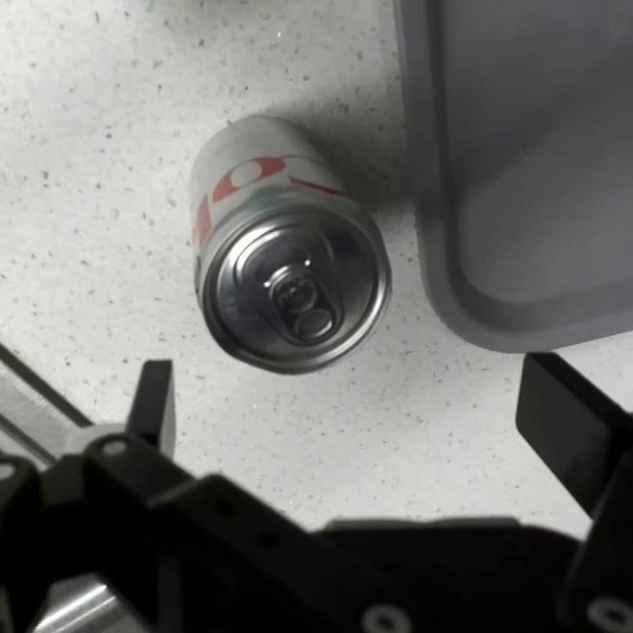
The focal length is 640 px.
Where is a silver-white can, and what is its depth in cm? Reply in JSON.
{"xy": [287, 254], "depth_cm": 16.9}
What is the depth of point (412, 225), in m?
0.282
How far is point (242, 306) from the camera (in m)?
0.175
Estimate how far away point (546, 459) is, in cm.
14.8
